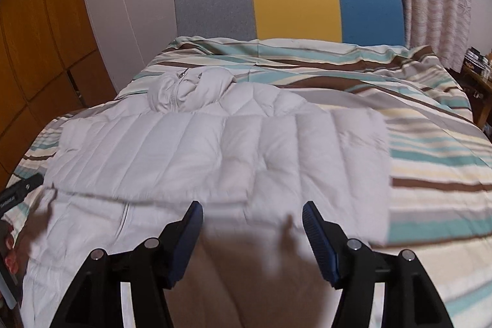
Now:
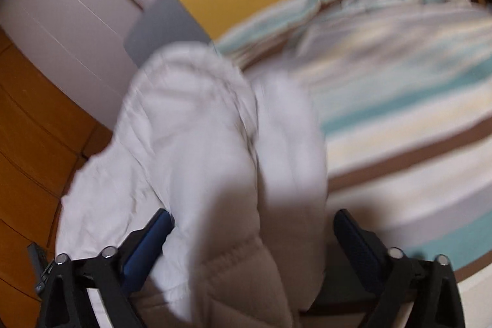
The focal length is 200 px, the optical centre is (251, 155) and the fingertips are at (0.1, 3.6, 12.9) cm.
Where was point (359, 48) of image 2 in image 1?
[401, 117]
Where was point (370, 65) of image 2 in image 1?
[401, 130]
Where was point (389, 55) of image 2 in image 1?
[413, 129]
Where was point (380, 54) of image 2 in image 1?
[409, 126]
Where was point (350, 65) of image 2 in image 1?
[391, 124]
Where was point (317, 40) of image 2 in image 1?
[375, 97]
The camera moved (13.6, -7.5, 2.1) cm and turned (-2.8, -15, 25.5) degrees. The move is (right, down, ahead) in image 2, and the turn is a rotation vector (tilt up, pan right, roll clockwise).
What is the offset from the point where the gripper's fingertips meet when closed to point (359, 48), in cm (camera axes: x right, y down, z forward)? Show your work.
Match in image 1: (401, 117)
Lens distortion: too large to triangulate
Estimated depth ≈ 16.2 cm
Right of the camera ≈ 11.2 cm
Down from the camera ≈ -11.1 cm
Offset = (right, down, depth) − fingertips = (11.2, -11.1, 16.2) − (0.1, 3.6, 12.9) = (11.1, -14.7, 3.3) cm
Between the fingers? no
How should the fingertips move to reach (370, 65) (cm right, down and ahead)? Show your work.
Match in image 1: (401, 130)
Lens distortion: too large to triangulate
Estimated depth ≈ 16.0 cm
Right of the camera ≈ 12.0 cm
Down from the camera ≈ -9.1 cm
Offset = (right, down, depth) − fingertips = (12.0, -9.1, 16.0) − (0.1, 3.6, 12.9) = (11.9, -12.7, 3.1) cm
Between the fingers? no
